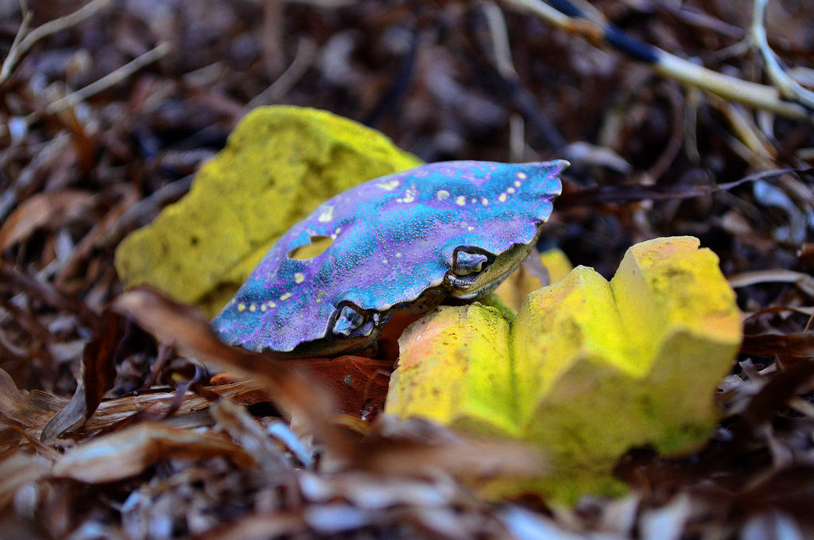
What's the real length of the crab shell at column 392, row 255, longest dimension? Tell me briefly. Best guess, 6.4cm.
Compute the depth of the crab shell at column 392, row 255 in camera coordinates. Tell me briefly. Close to 13.3cm.
